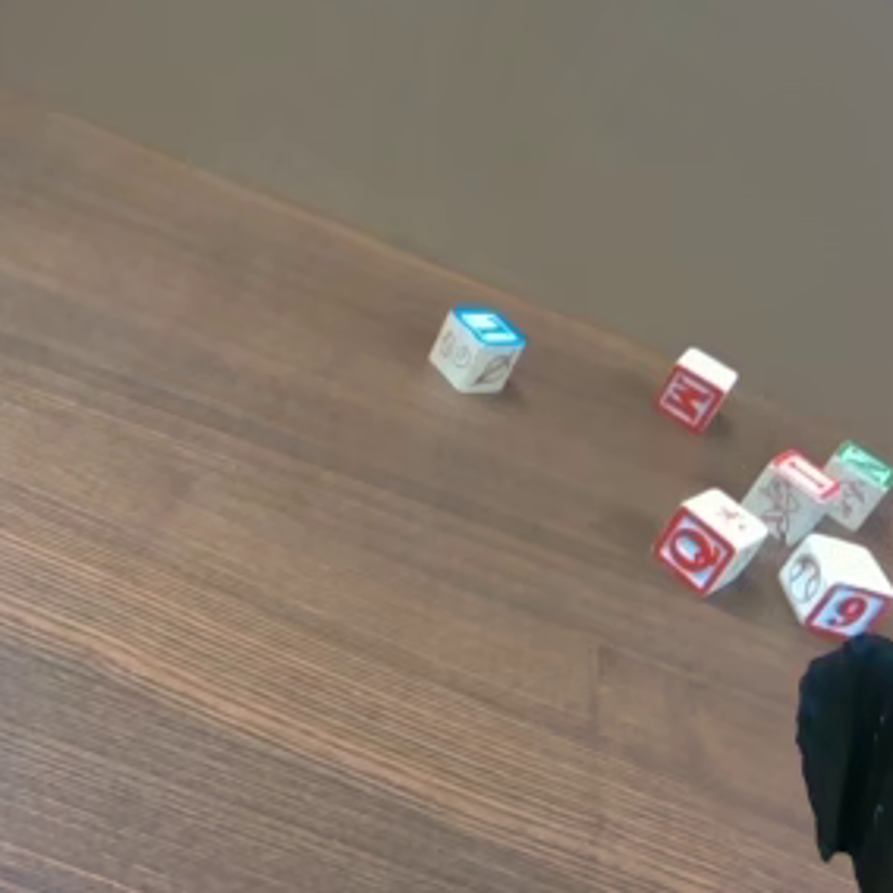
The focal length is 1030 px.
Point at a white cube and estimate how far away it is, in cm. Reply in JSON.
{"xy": [841, 586], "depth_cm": 42.2}
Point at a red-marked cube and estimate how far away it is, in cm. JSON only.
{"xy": [696, 391], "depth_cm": 55.1}
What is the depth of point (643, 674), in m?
0.37
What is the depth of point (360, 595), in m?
0.36
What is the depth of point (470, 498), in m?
0.43
